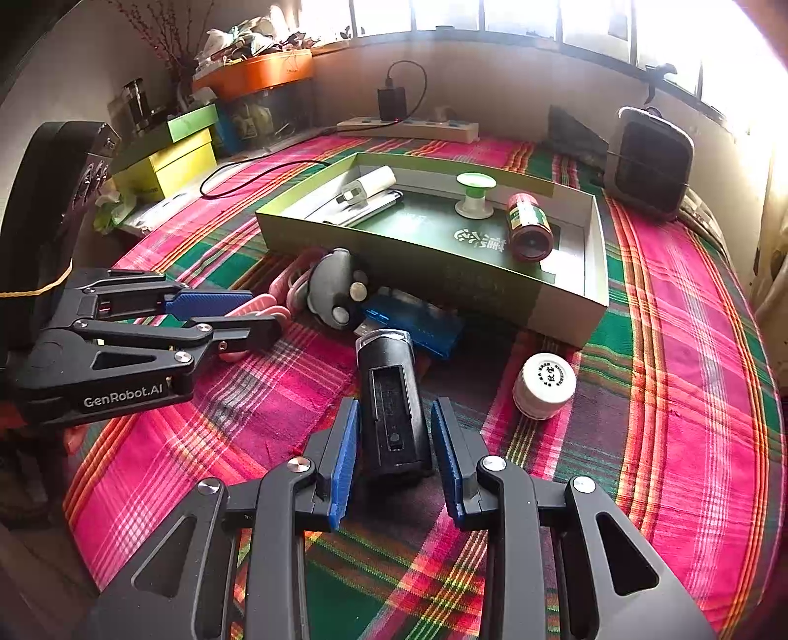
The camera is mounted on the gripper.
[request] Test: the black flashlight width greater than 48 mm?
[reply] Nope
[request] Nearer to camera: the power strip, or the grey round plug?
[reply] The grey round plug
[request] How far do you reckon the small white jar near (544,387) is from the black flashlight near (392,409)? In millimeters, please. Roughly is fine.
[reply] 67 mm
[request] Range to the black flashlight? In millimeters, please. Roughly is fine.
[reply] 109 mm
